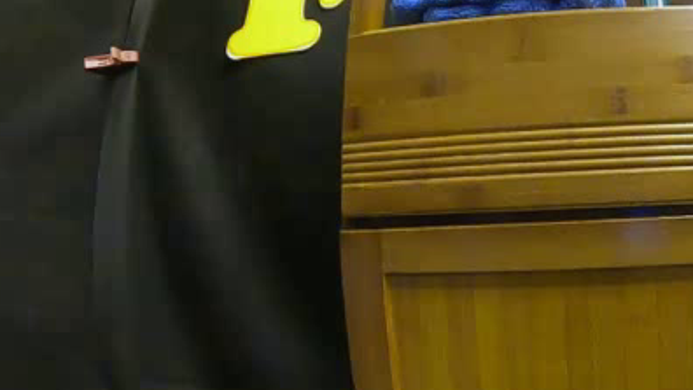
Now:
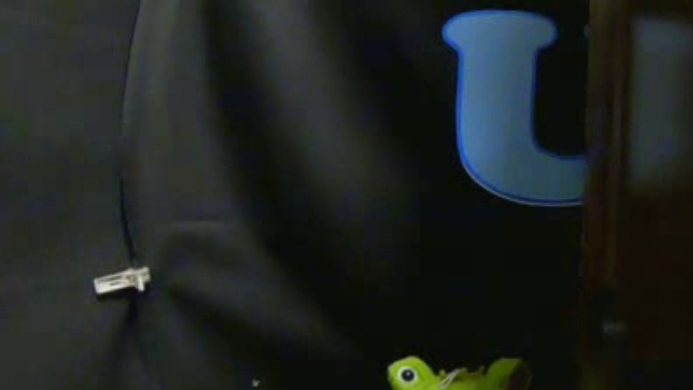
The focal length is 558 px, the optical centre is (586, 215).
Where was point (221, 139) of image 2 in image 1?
[177, 313]
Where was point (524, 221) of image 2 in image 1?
out of view
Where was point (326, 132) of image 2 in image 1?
[259, 311]
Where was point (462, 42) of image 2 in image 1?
hidden
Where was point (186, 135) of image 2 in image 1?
[148, 308]
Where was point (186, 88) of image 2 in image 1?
[143, 267]
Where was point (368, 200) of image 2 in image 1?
[300, 372]
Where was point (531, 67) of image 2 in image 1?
hidden
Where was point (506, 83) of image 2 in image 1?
hidden
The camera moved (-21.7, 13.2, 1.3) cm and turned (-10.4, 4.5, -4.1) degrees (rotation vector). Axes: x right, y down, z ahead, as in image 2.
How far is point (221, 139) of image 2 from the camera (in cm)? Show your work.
Match in image 1: (177, 313)
Lens distortion: too large to triangulate
Depth by eye ≈ 69.8 cm
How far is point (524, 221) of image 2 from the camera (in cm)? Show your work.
Match in image 1: out of view, so can't triangulate
Depth by eye ≈ 78.7 cm
